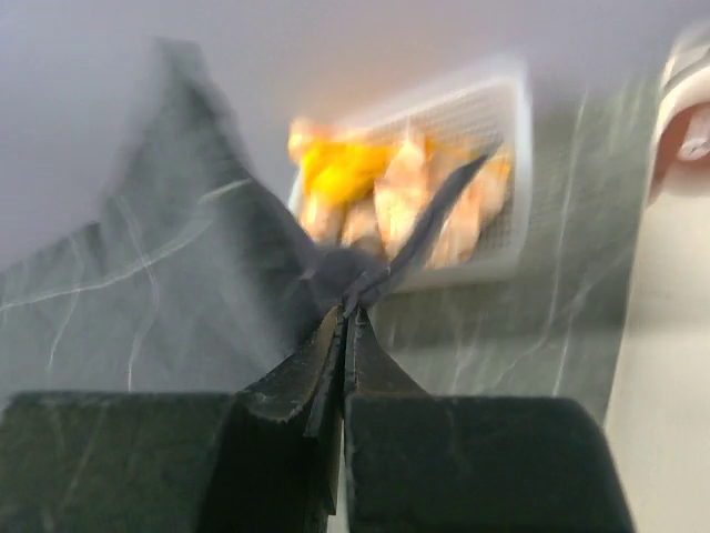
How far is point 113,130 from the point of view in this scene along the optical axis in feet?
2.312

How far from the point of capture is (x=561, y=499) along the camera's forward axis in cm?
2.9

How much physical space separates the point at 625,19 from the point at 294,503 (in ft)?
2.006

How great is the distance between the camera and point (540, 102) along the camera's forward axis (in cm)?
53.9

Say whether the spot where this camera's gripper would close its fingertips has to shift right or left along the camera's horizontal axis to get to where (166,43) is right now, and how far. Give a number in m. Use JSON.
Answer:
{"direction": "left", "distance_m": 0.249}

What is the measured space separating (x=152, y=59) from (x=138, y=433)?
2.206 feet

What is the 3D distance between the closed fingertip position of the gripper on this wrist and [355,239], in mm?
357

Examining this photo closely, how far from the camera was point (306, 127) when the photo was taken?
628 millimetres

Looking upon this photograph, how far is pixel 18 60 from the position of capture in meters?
0.592

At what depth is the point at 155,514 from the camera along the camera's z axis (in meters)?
0.028

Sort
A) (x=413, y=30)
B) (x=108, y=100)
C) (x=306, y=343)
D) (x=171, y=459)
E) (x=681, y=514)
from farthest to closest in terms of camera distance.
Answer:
1. (x=108, y=100)
2. (x=413, y=30)
3. (x=681, y=514)
4. (x=306, y=343)
5. (x=171, y=459)

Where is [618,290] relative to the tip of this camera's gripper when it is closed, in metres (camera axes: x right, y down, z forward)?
(0.243, 0.006, 0.255)

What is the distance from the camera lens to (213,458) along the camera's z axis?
0.031 meters

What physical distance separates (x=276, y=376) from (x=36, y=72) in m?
0.745

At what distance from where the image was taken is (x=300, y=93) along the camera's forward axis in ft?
2.023

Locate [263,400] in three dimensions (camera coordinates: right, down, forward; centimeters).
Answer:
(-1.7, 2.3, 7.3)

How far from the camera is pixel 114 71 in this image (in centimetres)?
59.9

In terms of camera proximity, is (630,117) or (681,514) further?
(630,117)

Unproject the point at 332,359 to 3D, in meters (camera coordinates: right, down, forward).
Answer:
(-0.007, 0.021, 0.098)

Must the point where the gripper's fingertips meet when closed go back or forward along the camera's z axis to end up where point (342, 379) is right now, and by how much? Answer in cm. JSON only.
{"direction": "back", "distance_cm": 5.8}

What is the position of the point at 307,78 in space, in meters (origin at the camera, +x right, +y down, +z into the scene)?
(-0.077, -0.253, 0.592)

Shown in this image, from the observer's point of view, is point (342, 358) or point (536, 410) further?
point (342, 358)

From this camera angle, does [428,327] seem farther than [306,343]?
Yes

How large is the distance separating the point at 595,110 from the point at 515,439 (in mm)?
558

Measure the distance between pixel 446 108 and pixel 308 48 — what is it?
0.624 ft

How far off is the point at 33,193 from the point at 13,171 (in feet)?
0.150

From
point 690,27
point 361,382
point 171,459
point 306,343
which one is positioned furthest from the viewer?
point 690,27
